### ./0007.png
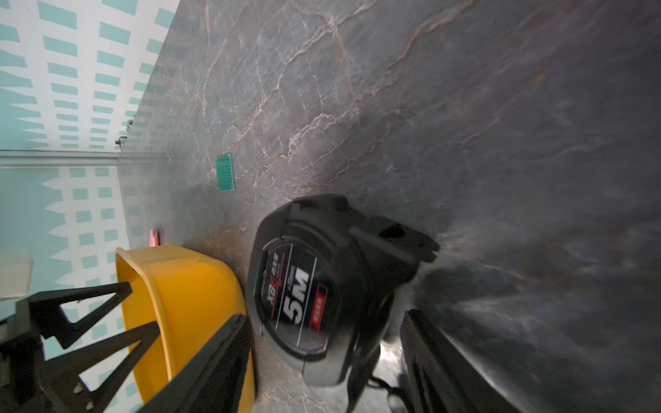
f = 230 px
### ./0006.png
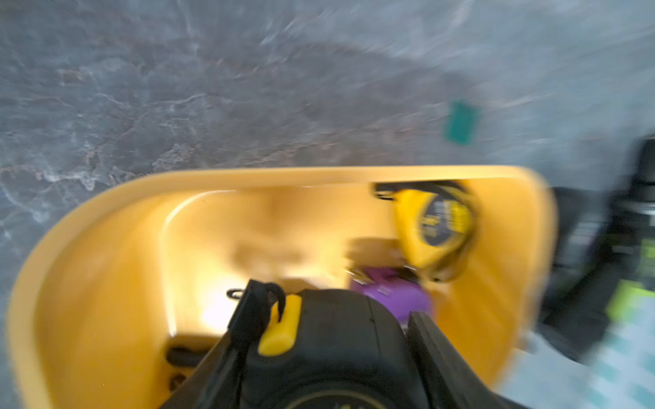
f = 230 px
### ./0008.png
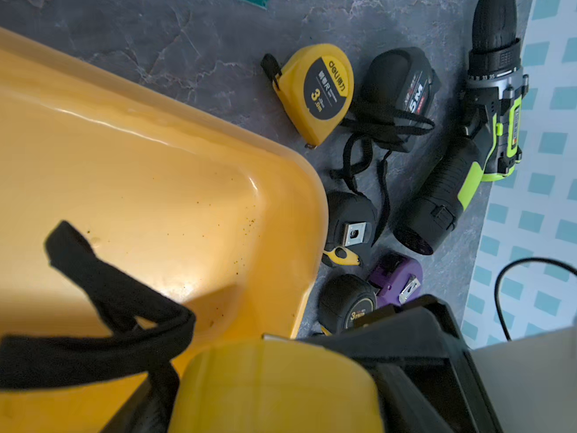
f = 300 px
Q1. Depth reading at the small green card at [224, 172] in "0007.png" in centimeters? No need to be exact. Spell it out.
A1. Twenty-one centimetres

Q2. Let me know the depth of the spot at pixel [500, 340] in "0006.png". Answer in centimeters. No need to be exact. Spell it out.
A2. Seventeen centimetres

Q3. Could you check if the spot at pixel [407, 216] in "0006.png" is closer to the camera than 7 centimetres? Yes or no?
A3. No

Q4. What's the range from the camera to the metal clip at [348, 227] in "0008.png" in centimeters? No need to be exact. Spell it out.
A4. Twenty-six centimetres

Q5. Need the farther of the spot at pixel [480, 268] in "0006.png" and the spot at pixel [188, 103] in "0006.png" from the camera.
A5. The spot at pixel [480, 268] in "0006.png"

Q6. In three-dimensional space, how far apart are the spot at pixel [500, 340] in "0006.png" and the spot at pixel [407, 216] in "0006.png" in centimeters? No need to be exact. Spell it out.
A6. Eleven centimetres

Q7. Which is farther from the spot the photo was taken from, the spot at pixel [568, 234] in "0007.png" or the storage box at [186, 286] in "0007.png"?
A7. The storage box at [186, 286] in "0007.png"

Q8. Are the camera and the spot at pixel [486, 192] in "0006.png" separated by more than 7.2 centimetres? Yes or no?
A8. Yes

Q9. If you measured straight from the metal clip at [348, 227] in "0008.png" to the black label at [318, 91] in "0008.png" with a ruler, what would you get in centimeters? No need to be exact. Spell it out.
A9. Eleven centimetres

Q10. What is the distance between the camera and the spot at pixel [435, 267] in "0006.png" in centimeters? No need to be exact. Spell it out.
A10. Eighteen centimetres

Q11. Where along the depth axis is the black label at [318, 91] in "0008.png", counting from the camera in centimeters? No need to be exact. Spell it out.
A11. Twenty-two centimetres

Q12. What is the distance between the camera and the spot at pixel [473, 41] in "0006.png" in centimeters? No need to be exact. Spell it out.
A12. Seventeen centimetres

